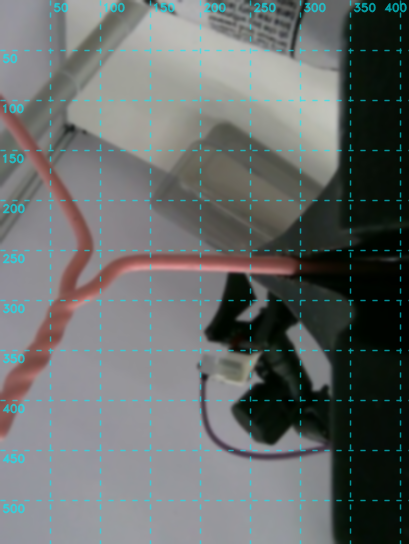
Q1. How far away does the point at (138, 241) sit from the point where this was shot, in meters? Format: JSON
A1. {"answer_m": 0.907}

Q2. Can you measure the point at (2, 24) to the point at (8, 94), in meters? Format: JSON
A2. {"answer_m": 0.119}

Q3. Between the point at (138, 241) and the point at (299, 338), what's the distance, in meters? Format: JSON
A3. {"answer_m": 0.451}

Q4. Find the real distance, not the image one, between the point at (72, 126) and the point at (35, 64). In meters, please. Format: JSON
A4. {"answer_m": 0.272}

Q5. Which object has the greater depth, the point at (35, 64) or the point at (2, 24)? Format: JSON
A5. {"answer": "point at (35, 64)"}

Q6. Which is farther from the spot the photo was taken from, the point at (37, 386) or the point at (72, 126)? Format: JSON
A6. {"answer": "point at (72, 126)"}

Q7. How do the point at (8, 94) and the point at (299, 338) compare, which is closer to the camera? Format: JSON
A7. {"answer": "point at (8, 94)"}

